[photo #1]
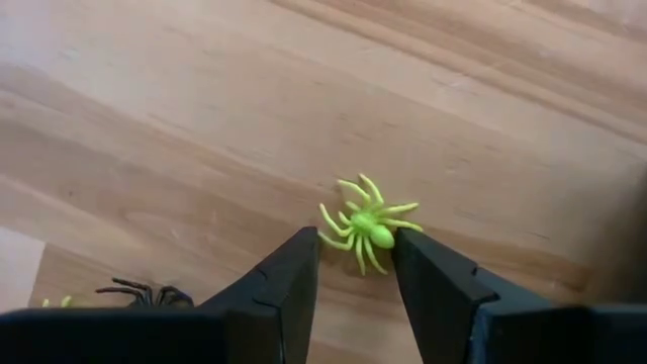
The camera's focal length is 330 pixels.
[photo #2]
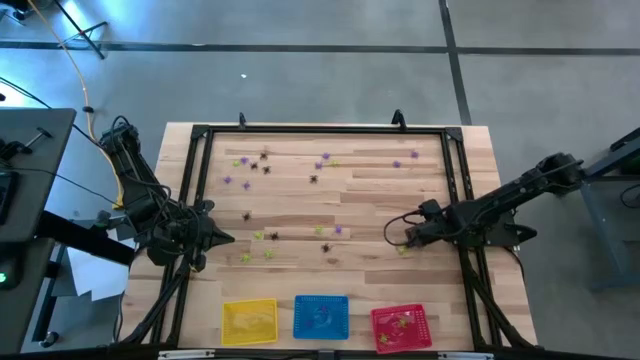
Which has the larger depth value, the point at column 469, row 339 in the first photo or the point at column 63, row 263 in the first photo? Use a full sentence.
As for the point at column 469, row 339 in the first photo and the point at column 63, row 263 in the first photo, the farther away is the point at column 63, row 263 in the first photo.
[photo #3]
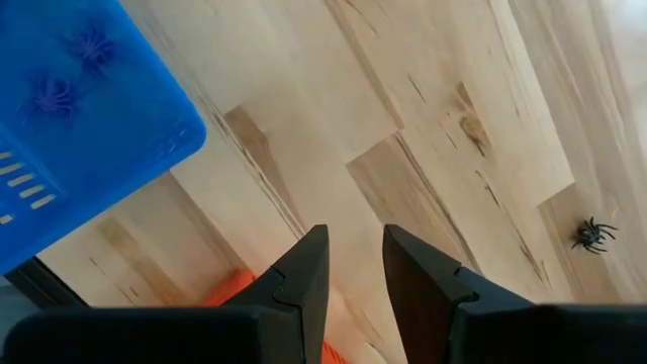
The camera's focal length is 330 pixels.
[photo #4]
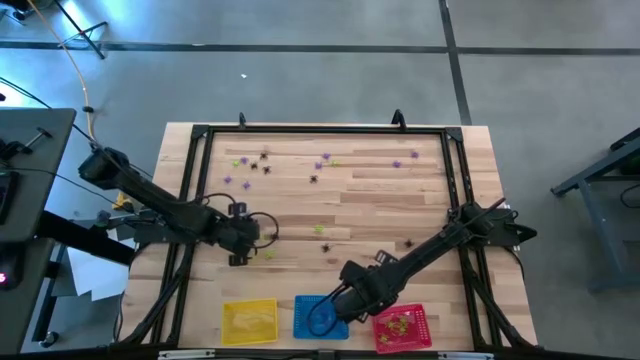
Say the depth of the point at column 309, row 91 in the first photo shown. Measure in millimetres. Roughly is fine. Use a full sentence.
The distance between the lens and the point at column 309, row 91 in the first photo shown is 102mm.
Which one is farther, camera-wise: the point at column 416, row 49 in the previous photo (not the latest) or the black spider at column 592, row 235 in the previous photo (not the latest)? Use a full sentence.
Ranking the point at column 416, row 49 in the previous photo (not the latest) and the black spider at column 592, row 235 in the previous photo (not the latest) by depth, the farther comes out as the black spider at column 592, row 235 in the previous photo (not the latest).
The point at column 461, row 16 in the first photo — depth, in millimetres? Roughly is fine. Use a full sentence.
The distance from the camera to the point at column 461, row 16 in the first photo is 99mm.
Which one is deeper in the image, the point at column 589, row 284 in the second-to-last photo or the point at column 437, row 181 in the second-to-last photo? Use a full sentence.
Between the point at column 437, row 181 in the second-to-last photo and the point at column 589, row 284 in the second-to-last photo, the object deeper in the scene is the point at column 589, row 284 in the second-to-last photo.
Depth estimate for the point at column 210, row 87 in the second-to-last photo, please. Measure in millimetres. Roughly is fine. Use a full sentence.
The depth of the point at column 210, row 87 in the second-to-last photo is 182mm.
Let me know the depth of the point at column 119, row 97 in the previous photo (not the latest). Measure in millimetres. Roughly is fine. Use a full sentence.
The distance between the lens and the point at column 119, row 97 in the previous photo (not the latest) is 175mm.
